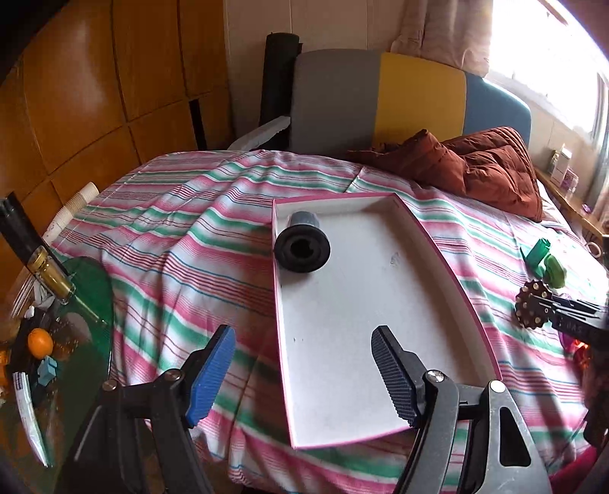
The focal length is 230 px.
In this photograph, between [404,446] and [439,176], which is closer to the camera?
[404,446]

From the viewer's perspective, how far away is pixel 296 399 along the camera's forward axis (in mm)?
170

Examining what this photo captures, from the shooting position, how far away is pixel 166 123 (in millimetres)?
778

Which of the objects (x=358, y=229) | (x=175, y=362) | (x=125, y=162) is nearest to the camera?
(x=175, y=362)

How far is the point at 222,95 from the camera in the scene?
104.9 centimetres

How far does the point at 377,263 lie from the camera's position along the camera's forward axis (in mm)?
269

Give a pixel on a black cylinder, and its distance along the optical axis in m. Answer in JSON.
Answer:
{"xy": [303, 243], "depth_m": 0.246}

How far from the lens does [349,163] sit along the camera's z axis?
1.536ft

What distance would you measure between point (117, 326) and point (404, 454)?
1.093 ft

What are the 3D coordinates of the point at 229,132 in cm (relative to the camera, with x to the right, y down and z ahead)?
(-45.4, -82.9, 122.8)

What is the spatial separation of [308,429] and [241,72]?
62.44 inches

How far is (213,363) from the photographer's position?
8.6cm

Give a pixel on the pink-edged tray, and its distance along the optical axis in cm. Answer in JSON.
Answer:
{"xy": [381, 304], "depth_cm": 23.1}

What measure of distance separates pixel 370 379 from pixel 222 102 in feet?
4.871

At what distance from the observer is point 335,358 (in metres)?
0.195

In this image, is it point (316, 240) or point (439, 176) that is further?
point (439, 176)

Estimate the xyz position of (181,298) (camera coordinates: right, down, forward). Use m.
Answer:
(-0.138, 0.037, 0.240)

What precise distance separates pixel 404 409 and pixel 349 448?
4.56 inches

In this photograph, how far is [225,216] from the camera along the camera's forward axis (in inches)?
14.10
